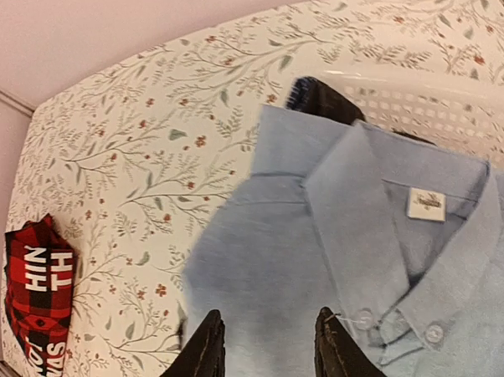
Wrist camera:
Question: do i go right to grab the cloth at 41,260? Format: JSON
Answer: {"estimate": false}

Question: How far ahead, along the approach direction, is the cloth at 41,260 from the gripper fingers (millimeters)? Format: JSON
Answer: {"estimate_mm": 172}

